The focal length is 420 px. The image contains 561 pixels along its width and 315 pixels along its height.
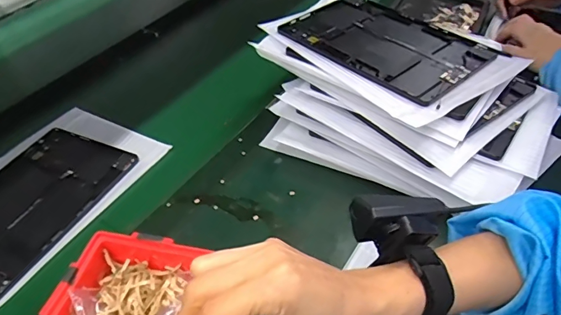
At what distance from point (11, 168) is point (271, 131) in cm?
34.4

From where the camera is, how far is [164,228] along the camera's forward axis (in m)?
0.459

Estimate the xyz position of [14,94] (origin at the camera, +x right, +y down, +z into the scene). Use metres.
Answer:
(-0.605, -0.141, 0.984)

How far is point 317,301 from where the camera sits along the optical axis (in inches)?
8.89

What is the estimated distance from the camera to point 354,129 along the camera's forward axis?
0.486 meters

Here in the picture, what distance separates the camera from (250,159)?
539mm

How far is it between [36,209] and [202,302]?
1.178ft

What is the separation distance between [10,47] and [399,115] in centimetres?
88.6

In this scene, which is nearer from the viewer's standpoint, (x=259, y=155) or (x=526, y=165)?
(x=526, y=165)

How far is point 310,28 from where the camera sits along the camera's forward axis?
1.921ft

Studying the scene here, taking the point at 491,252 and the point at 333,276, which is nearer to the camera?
the point at 333,276

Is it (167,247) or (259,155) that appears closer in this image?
(167,247)

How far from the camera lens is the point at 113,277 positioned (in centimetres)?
37.7

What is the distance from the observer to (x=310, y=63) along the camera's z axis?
526 millimetres

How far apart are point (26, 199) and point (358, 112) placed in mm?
412

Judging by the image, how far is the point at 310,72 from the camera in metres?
0.520

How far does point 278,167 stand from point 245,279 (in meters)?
0.303

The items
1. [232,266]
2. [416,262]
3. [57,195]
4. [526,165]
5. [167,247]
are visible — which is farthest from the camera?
[57,195]

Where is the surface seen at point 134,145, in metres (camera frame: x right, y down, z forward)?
(-0.195, -0.014, 0.569)

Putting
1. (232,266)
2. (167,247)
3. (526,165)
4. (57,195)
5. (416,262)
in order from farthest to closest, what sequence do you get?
1. (57,195)
2. (526,165)
3. (167,247)
4. (416,262)
5. (232,266)

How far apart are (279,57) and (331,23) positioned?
106 millimetres

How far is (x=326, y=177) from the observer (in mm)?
514

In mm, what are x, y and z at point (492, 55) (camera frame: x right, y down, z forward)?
(258, -123, 529)
